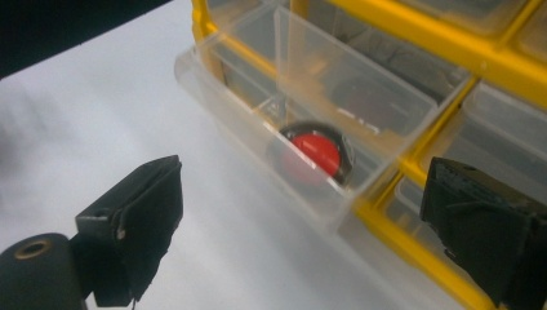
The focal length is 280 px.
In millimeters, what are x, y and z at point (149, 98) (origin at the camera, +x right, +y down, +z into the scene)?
(-178, -82, 402)

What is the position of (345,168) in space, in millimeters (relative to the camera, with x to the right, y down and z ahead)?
(52, 9, 199)

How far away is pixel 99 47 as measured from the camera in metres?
0.47

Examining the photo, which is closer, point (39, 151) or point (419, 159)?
point (419, 159)

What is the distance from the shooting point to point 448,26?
0.13 meters

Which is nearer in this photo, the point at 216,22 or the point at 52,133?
the point at 216,22

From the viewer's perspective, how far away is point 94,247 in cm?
6.1

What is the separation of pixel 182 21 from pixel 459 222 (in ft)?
1.77

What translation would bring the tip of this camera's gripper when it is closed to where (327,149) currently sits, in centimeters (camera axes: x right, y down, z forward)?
(3.1, -1.3, 9.2)

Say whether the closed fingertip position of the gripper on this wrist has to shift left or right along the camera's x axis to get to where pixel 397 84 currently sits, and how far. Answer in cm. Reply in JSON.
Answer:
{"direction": "right", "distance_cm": 6.0}

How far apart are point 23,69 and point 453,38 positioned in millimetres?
641

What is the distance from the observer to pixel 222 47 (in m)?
0.17

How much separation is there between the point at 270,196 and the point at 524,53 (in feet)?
0.80

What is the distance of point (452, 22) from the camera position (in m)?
0.13

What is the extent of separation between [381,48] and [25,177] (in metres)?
0.42

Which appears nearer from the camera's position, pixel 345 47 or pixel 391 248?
pixel 345 47

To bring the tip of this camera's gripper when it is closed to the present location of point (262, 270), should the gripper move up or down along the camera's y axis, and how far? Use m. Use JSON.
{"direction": "down", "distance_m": 0.106}

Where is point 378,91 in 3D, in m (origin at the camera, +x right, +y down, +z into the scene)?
(0.063, -0.038, 0.165)

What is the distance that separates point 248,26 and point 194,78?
52 mm

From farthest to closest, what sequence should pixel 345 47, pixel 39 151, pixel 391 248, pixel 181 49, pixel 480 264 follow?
pixel 181 49
pixel 39 151
pixel 391 248
pixel 345 47
pixel 480 264

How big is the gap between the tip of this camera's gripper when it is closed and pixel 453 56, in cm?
9.8

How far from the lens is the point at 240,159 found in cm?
34.5

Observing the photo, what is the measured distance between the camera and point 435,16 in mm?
136

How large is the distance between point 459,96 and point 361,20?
0.07m

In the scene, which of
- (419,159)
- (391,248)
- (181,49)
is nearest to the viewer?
(419,159)

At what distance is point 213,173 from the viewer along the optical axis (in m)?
0.34

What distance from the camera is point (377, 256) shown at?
28.1 cm
